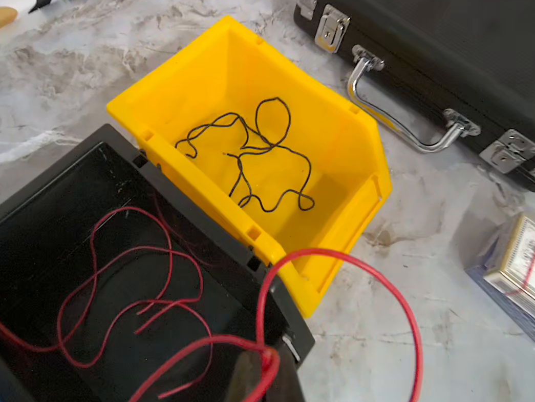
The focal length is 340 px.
Prompt: Pushing it toward the image centre, which direction does the black case near (487, 47) go: right or left?
(A) left
(B) right
Response: (A) left

Prompt: If the black bin near (22, 253) were pushed to the left in the image, would it end up nearer the photo's centre?
(A) yes
(B) no
Response: (B) no

